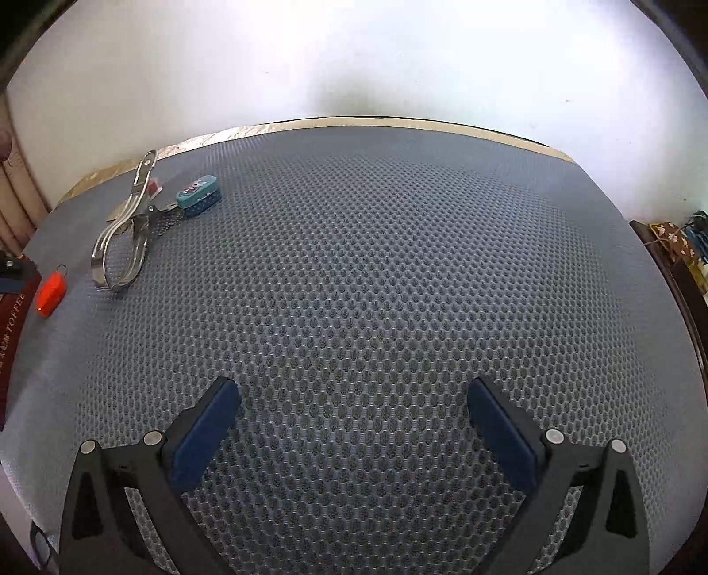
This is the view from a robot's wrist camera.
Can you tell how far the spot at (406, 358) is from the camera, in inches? 4.9 in
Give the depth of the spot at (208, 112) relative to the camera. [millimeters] 342 mm
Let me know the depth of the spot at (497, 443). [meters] 0.078 m
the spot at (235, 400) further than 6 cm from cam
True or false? True
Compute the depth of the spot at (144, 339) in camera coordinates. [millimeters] 130 mm
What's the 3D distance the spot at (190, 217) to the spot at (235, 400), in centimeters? 17.5 cm
